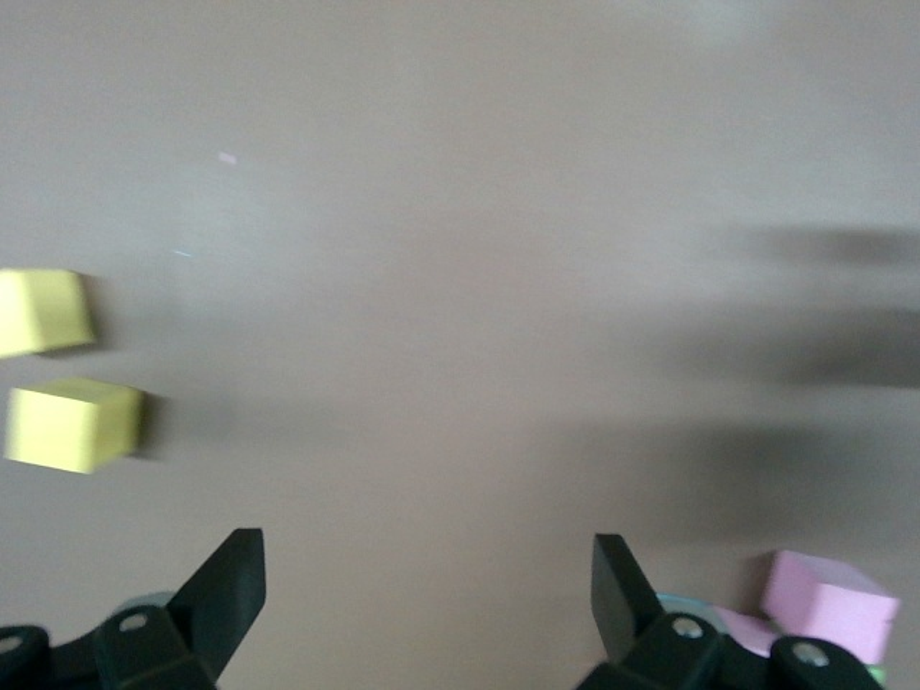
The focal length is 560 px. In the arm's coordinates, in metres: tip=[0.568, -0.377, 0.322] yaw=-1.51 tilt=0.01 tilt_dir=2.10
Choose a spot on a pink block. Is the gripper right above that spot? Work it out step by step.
Pink block: at (820, 597)
Going straight down, the gripper lands at: (457, 386)
Error right in the picture ≈ 0.296 m
Error up in the picture ≈ -0.170 m
Picture right, in the arm's axes = (cos(yaw), sin(yaw)) = (cos(-1.51), sin(-1.51)) = (0.061, -0.998)
Picture up, in the arm's axes = (-sin(yaw), cos(yaw)) = (0.998, 0.061)
Move = error right × picture right + error up × picture up = 0.296 × (0.061, -0.998) + (-0.170) × (0.998, 0.061) = (-0.152, -0.306) m
Goal = tip + move = (0.568, -0.377) + (-0.152, -0.306) = (0.416, -0.683) m
Distance to move = √((-0.152)² + (-0.306)²) = 0.342 m
Lined up (within 0.02 m)? 0.342 ≥ 0.02, so no
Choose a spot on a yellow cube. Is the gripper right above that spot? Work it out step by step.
Yellow cube: at (72, 424)
Going straight down, the gripper lands at: (457, 386)
Error right in the picture ≈ -0.307 m
Error up in the picture ≈ -0.017 m
Picture right, in the arm's axes = (cos(yaw), sin(yaw)) = (cos(-1.51), sin(-1.51)) = (0.061, -0.998)
Picture up, in the arm's axes = (-sin(yaw), cos(yaw)) = (0.998, 0.061)
Move = error right × picture right + error up × picture up = -0.307 × (0.061, -0.998) + (-0.017) × (0.998, 0.061) = (-0.036, 0.305) m
Goal = tip + move = (0.568, -0.377) + (-0.036, 0.305) = (0.532, -0.072) m
Distance to move = √((-0.036)² + 0.305²) = 0.307 m
Lined up (within 0.02 m)? 0.307 ≥ 0.02, so no
